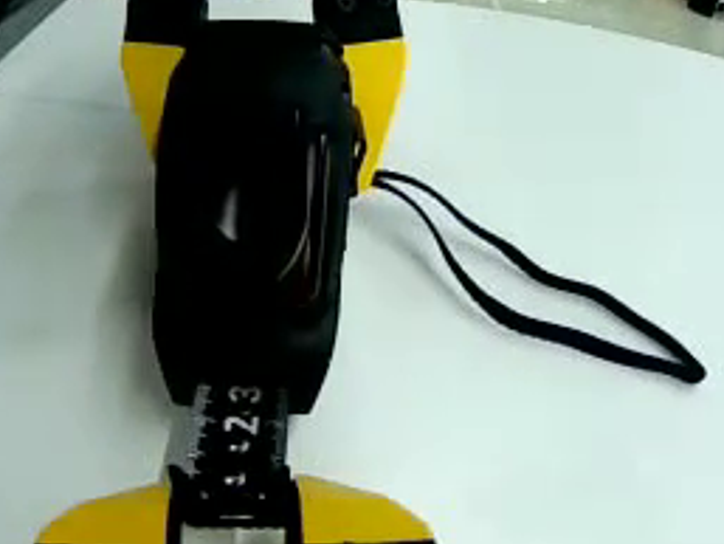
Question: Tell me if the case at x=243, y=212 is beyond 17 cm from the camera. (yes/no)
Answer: no

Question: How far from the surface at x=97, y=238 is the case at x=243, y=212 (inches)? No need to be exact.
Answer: They're about 4 in apart.

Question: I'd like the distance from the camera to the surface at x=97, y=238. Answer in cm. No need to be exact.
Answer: About 20 cm.

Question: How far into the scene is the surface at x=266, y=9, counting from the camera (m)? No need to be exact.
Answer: Looks like 0.38 m.

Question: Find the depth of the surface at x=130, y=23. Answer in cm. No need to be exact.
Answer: I'd estimate 15 cm.

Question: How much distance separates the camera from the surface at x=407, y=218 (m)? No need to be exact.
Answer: Roughly 0.23 m.

